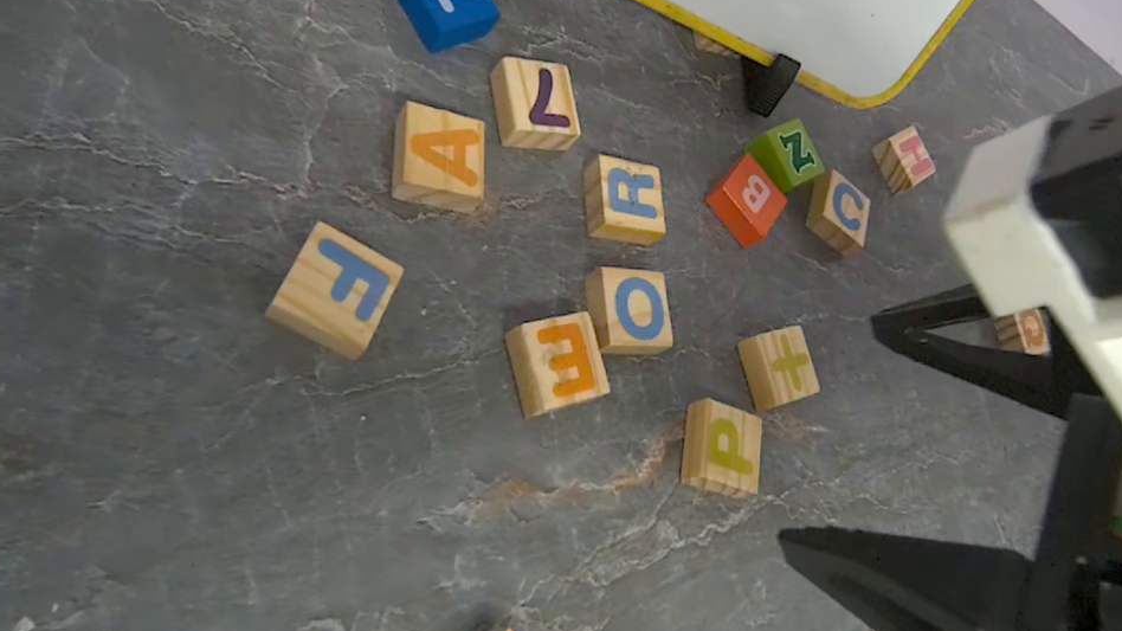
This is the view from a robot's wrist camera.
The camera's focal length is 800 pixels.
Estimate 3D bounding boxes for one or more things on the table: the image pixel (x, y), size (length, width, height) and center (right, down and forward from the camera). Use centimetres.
- wooden letter block: [535, 107], [3.2, 3.2, 1.5], [-1.2, -8.0, 32.7] cm
- wooden letter block: [746, 201], [3.1, 3.0, 1.6], [8.6, -5.1, 37.4] cm

